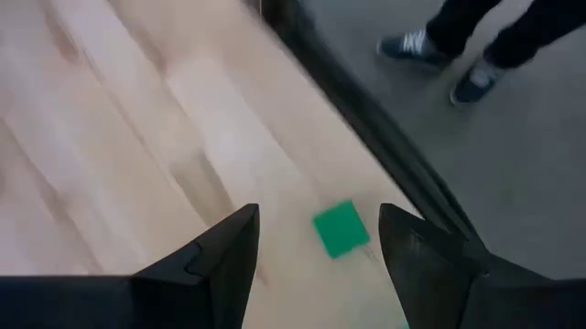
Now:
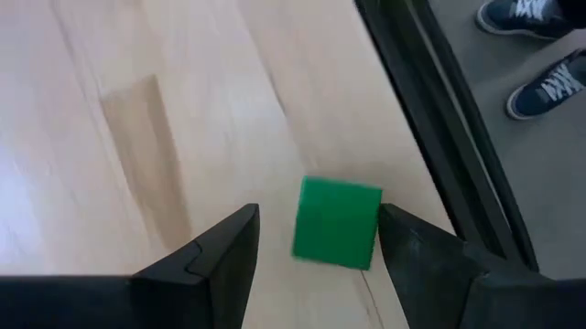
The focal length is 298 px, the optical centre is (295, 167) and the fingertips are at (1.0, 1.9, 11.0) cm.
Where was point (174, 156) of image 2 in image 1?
[227, 198]
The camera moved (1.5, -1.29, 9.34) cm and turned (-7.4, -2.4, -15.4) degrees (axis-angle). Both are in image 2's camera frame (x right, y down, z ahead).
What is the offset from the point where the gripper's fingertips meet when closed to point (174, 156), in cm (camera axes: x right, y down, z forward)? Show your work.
Match in image 1: (227, 198)
Lens distortion: small
With the camera's turn undone = (227, 198) rotated by (7.4, 2.4, 15.4) degrees = (239, 142)
Disparity in x = 239 - 174 = 65 px
Pixels from centre = 239 - 295 = -56 px
Depth = (focal length * move right - pixels from centre * move ahead) / disparity = (298 * 1.5 - (-56) * 9.34) / 65 = (447 - (-523.04)) / 65 = 970.04 / 65 = 14.9 cm
Right of the camera = (x - centre x) * depth / focal length = (174 - 295) * 14.9 / 298 = -6.1 cm
Down from the camera = (y - centre y) * depth / focal length = (156 - 167) * 14.9 / 298 = -0.6 cm
From the fingertips = (right, down, depth) - fingertips = (-6.1, -0.6, 14.9) - (1.0, 1.9, 11.0) = (-7.1, -2.5, 3.9) cm
Would the fingertips close on that exact spot? no
